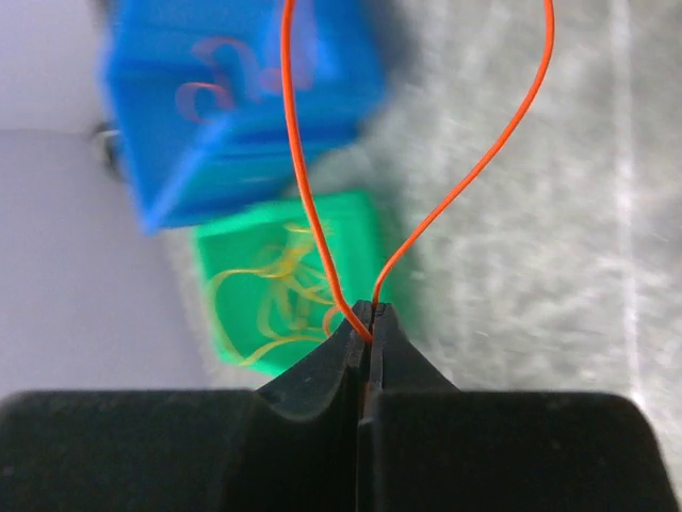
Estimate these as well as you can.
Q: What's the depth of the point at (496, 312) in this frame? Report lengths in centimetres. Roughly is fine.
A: 27 cm
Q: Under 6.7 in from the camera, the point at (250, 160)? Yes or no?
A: no
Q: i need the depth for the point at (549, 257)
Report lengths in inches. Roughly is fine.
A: 9 in
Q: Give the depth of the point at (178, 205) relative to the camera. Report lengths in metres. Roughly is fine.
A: 0.36 m
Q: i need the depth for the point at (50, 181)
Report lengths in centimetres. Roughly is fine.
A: 76 cm
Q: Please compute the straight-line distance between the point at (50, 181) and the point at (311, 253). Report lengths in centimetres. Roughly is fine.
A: 58 cm
